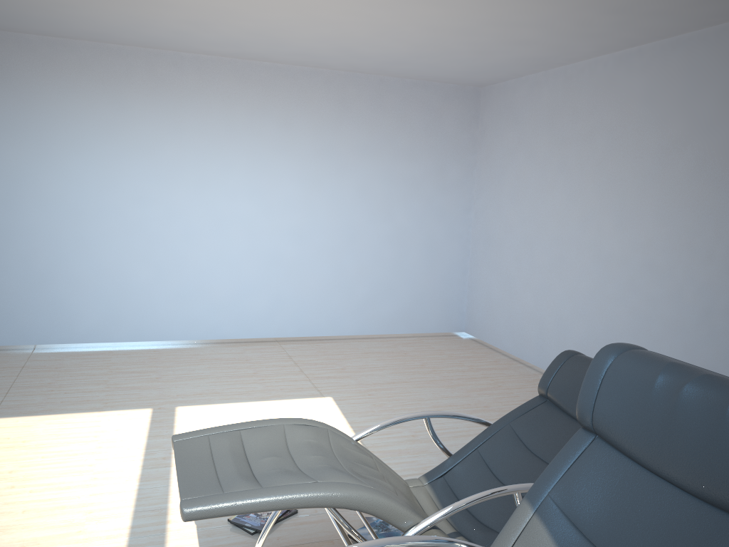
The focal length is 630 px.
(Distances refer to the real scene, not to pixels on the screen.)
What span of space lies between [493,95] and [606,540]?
6.08 m

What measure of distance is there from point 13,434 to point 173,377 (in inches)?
58.8

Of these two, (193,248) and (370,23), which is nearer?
(370,23)

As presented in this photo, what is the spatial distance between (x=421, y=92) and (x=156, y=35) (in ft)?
9.56

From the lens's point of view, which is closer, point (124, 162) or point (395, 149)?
point (124, 162)

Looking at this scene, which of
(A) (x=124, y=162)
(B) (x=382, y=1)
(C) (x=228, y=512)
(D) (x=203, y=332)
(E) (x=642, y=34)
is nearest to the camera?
(C) (x=228, y=512)

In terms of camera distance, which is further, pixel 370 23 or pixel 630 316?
pixel 630 316

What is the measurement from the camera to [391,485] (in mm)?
2640

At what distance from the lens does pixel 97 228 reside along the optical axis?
6.16m

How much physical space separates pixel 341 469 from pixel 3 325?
4973 millimetres

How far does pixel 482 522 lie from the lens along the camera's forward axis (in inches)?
102

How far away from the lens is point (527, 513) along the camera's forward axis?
6.24ft

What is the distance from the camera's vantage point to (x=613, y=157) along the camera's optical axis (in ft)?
17.3

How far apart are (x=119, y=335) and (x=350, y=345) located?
2387mm

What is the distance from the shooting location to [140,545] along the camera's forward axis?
9.65 ft

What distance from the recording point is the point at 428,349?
692 cm

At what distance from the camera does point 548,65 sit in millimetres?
5940

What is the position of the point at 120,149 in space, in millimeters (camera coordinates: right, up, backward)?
(-2369, 1207, -6133)

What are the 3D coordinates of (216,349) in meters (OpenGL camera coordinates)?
(-1.51, -0.78, -6.46)

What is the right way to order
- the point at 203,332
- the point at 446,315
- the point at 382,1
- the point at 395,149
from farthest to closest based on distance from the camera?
the point at 446,315 → the point at 395,149 → the point at 203,332 → the point at 382,1

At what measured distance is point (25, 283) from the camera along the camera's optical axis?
602 cm

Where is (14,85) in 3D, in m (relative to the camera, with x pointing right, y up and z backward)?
(-3.19, 1.71, -5.76)

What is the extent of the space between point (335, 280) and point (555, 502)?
17.4 ft
